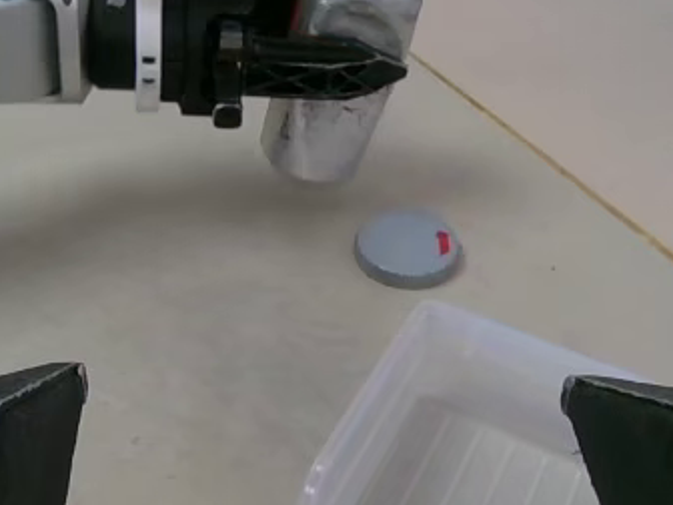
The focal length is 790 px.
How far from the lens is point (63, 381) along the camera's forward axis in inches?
3.59

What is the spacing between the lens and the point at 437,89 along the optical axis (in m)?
0.513

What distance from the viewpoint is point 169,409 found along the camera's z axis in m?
0.310

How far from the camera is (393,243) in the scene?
1.275 feet

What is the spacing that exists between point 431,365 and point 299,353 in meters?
0.056

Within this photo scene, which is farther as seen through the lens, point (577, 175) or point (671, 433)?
point (577, 175)

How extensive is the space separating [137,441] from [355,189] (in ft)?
0.622

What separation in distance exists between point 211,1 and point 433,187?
0.521ft

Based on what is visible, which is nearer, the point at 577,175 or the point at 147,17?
the point at 147,17

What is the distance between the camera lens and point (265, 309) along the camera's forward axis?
35.6cm

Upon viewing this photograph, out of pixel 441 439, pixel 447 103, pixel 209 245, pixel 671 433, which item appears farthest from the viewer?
pixel 447 103

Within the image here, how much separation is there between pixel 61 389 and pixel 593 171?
408mm

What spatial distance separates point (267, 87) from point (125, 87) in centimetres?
6.3

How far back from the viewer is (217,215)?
0.404 m

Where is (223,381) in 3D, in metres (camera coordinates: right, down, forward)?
(-0.047, 0.053, 0.324)

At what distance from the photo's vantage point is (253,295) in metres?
0.363

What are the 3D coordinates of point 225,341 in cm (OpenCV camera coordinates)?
(-4.9, 3.9, 34.0)

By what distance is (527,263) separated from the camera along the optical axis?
0.393m

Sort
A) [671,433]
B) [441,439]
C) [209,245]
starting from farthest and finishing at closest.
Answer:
[209,245] → [441,439] → [671,433]

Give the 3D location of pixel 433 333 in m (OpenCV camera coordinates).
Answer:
(0.037, 0.032, 0.318)

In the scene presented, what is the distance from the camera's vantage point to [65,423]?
0.303 feet

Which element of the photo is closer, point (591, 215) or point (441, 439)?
point (441, 439)

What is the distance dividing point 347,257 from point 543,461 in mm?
134
